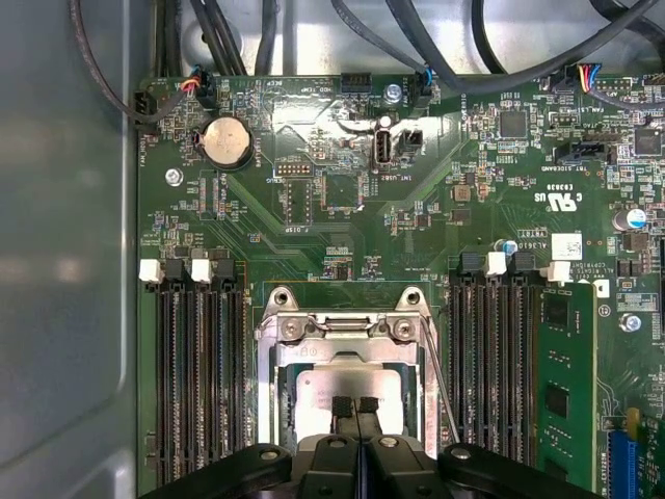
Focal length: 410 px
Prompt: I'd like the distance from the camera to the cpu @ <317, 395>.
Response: Around 166 millimetres

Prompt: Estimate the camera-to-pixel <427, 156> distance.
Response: Around 177 millimetres

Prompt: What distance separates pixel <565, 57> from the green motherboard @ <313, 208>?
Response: Around 120 millimetres

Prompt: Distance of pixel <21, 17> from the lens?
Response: Around 117 millimetres

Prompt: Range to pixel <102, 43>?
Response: Around 156 millimetres

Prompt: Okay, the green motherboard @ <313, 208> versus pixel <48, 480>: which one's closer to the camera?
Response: Pixel <48, 480>

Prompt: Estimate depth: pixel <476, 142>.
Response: Around 176 millimetres

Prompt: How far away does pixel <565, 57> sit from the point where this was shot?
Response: Around 166 millimetres

